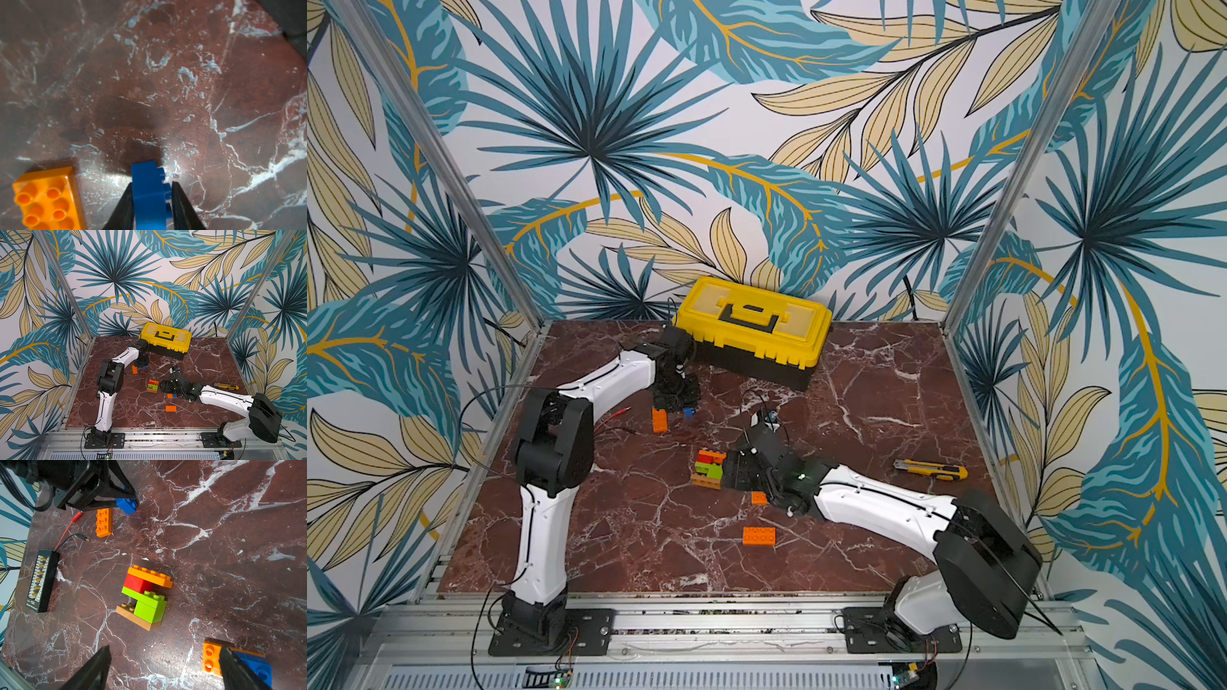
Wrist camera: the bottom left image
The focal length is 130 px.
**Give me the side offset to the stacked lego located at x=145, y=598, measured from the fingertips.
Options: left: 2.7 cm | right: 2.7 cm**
left: 2.7 cm

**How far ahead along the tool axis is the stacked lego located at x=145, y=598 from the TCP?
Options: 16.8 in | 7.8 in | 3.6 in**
3.6 in

